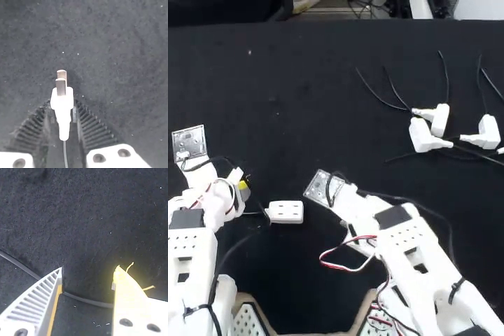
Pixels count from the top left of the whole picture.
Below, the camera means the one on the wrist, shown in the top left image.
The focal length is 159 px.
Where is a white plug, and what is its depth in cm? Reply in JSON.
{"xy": [62, 104], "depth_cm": 11.2}
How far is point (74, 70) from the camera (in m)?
0.121
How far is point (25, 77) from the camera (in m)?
0.119
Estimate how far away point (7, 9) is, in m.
0.105
